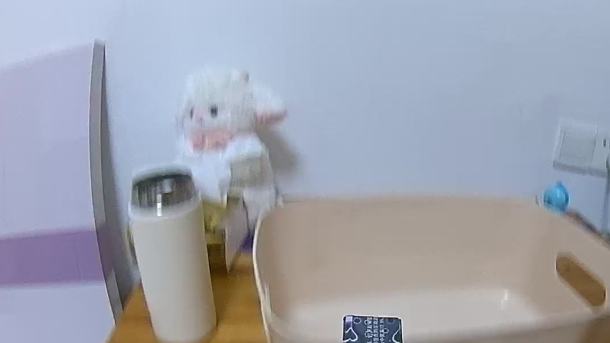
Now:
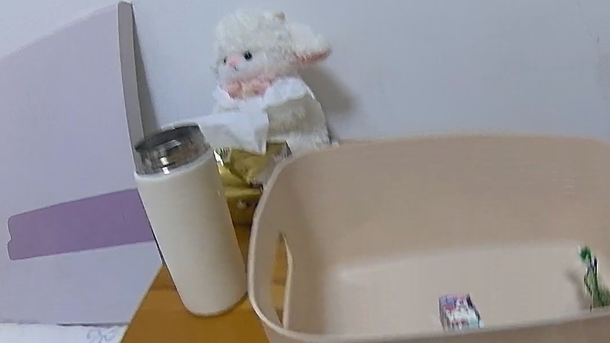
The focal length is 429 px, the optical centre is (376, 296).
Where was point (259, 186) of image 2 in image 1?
[221, 231]
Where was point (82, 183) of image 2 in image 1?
[39, 217]
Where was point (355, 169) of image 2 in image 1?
[319, 222]
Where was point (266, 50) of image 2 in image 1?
[231, 107]
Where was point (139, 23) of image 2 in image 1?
[109, 66]
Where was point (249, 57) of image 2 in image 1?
[214, 111]
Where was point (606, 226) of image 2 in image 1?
[526, 274]
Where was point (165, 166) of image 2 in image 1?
[160, 202]
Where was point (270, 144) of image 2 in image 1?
[230, 195]
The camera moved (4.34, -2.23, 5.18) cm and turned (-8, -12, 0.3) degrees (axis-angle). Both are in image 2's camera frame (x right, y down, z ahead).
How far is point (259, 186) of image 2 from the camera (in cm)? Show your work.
Same point in image 1: (221, 231)
Lens distortion: too large to triangulate
Depth ≈ 43.1 cm
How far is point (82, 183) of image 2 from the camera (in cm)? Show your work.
Same point in image 1: (39, 217)
Lens distortion: too large to triangulate
Depth ≈ 55.0 cm
